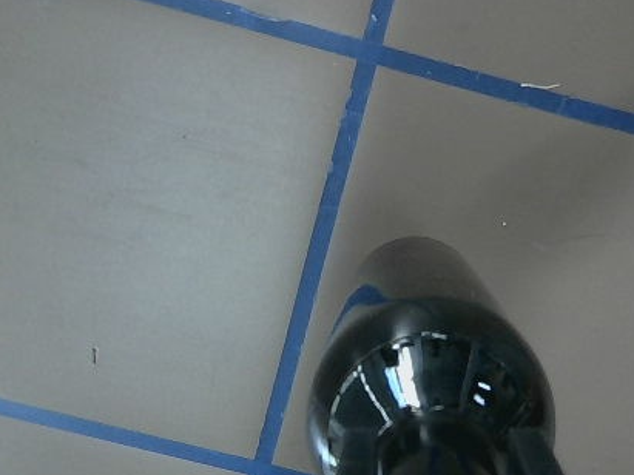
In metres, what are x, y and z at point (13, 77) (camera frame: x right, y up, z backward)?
(-0.150, 0.080, -0.369)

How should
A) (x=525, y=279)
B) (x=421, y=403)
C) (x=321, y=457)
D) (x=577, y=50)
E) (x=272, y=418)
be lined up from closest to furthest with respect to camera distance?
(x=421, y=403)
(x=321, y=457)
(x=577, y=50)
(x=525, y=279)
(x=272, y=418)

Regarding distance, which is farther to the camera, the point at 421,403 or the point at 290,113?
the point at 290,113

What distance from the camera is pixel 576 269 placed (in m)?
0.363

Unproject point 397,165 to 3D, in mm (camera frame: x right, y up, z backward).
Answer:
(41, 36, -359)

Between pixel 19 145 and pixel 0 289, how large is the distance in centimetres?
7.9

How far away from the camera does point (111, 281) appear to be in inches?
15.46

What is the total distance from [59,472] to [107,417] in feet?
0.154

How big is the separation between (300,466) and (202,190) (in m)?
0.165

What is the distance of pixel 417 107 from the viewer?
350mm

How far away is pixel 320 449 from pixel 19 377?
264 mm

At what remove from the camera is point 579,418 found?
38.5 centimetres

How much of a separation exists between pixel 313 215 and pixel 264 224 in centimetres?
2.6

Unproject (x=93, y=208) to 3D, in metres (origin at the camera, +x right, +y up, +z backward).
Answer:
(-0.115, 0.015, -0.383)

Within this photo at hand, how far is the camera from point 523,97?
343 mm

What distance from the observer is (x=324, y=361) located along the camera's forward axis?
0.215 m

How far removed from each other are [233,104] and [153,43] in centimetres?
4.8

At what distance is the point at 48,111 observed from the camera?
1.219 ft

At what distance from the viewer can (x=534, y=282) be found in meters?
0.367

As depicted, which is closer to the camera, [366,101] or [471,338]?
[471,338]

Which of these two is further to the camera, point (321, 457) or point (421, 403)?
point (321, 457)

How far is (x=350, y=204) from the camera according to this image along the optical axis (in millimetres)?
367

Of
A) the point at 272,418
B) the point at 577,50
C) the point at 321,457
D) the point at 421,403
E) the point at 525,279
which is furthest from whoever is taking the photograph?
the point at 272,418
